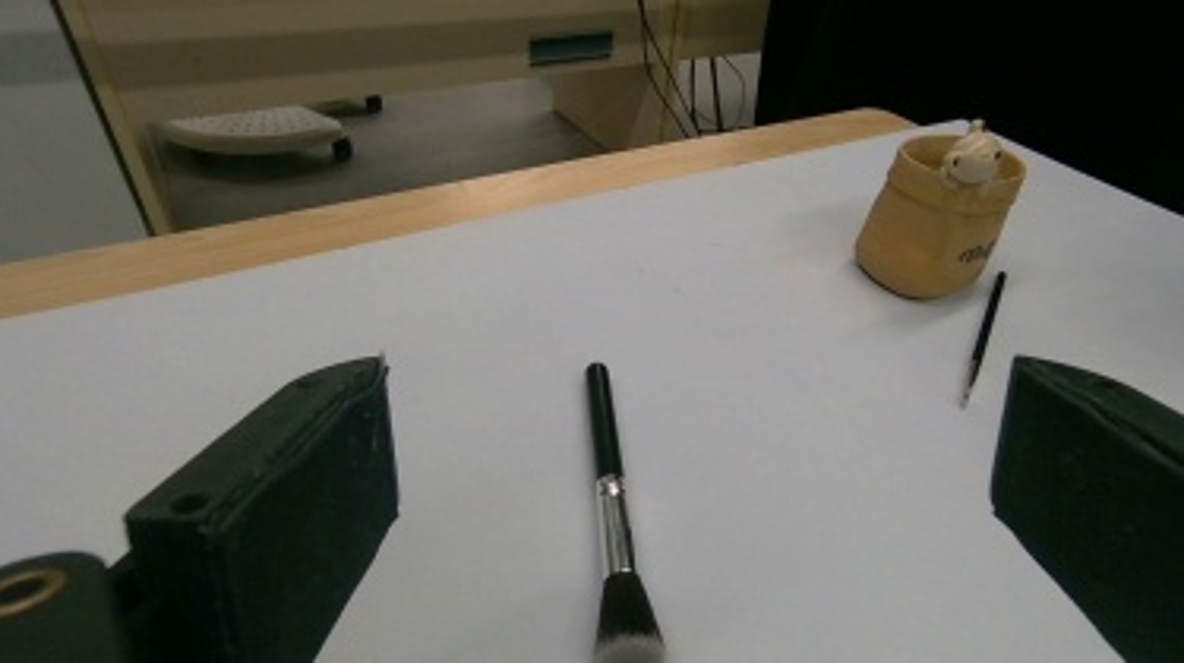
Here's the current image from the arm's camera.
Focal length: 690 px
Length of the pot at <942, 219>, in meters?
0.104
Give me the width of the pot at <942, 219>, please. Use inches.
2.8
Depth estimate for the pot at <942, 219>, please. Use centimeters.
38.5
